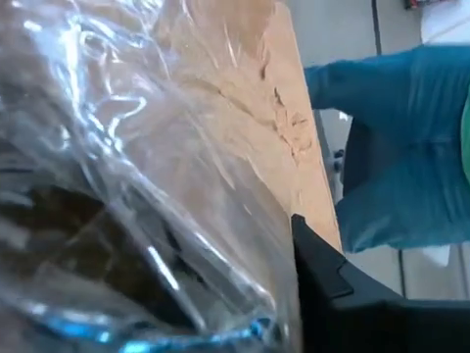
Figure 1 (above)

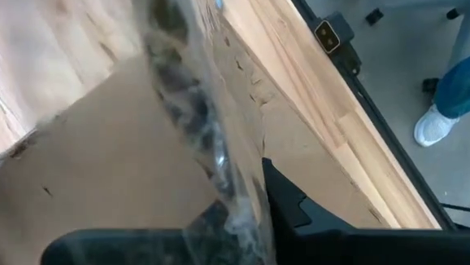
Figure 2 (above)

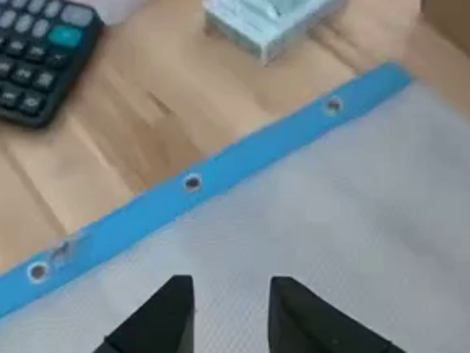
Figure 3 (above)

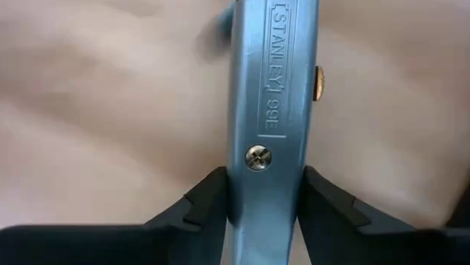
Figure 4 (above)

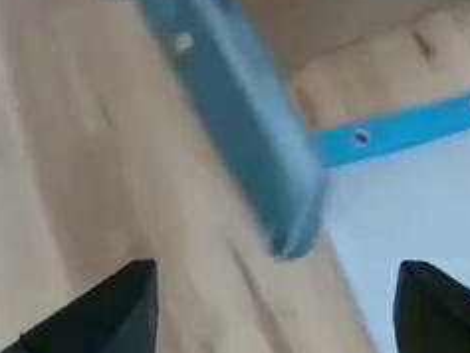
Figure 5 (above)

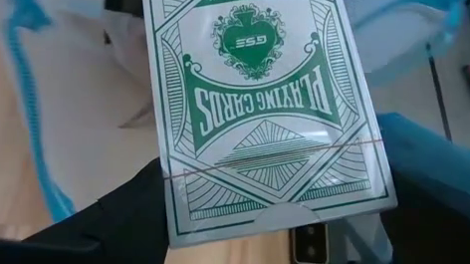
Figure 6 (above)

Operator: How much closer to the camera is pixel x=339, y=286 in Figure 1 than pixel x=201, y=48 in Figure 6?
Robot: 0.043 m
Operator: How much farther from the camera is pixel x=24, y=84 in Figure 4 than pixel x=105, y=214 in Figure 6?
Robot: 0.049 m
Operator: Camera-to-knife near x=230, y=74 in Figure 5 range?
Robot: 0.179 m
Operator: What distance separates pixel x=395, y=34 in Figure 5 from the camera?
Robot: 0.504 m
